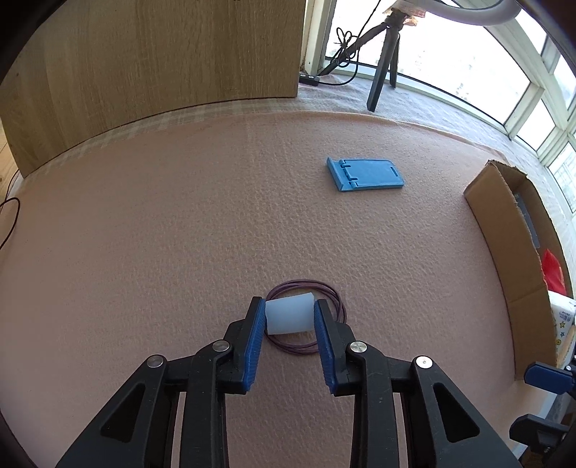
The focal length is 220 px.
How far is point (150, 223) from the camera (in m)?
0.152
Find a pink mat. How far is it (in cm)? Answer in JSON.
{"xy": [180, 234], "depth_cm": 15.1}
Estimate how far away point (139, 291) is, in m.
0.128
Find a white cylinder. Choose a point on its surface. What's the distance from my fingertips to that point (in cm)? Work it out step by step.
Where the fingertips would meet: pixel (288, 303), depth ~ 13.1 cm
White cylinder: pixel (288, 313), depth ~ 12.5 cm
Forward = object depth - fingertip depth = 12.5 - 13.1 = -0.6 cm
Right of the fingertips ~ 0.0 cm
Down from the fingertips ~ 0.5 cm
Total distance = sqrt(forward**2 + right**2 + down**2) = sqrt((-0.6)**2 + 0.0**2 + 0.5**2) = 0.8 cm
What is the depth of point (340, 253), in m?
0.156
